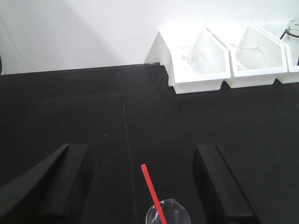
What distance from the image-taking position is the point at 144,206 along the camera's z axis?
0.393 meters

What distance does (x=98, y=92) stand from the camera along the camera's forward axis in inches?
26.57

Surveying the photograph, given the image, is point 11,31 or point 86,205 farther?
point 11,31

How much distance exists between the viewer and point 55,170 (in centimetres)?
9.1

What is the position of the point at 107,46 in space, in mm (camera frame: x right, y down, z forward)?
(-121, -182, 763)

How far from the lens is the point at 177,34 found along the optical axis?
76.3cm

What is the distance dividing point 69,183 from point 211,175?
0.053 meters

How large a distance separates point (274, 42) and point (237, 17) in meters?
0.166

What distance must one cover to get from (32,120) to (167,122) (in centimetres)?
33.8

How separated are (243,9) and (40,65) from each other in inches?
27.18

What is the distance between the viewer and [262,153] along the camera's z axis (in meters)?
0.480

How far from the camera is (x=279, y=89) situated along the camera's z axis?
66.2cm

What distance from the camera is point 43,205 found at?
74 mm

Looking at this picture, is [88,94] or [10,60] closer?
[88,94]

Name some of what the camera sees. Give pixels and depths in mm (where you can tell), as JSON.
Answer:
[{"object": "small clear glass beaker", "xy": [170, 218]}, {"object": "black tabletop", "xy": [70, 103], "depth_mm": 635}]

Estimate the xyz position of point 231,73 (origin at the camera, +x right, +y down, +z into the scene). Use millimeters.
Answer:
(237, -75, 631)

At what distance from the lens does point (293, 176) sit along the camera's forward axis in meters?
0.433

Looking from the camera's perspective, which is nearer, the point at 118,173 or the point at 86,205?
the point at 86,205
